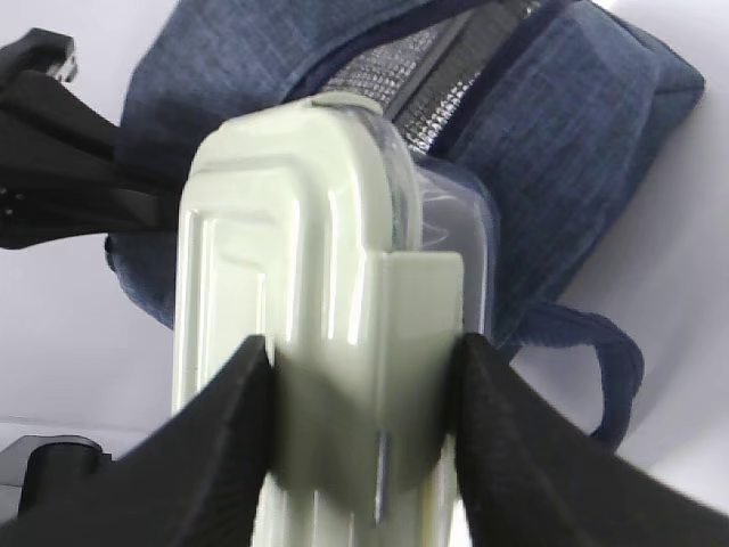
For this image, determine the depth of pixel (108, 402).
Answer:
75.1 cm.
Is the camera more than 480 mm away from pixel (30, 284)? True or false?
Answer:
True.
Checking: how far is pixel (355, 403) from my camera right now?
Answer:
9.4 cm.
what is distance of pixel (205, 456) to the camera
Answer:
7.4 cm.
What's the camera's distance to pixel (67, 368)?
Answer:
72.7 cm.
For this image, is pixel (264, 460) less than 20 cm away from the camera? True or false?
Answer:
True.
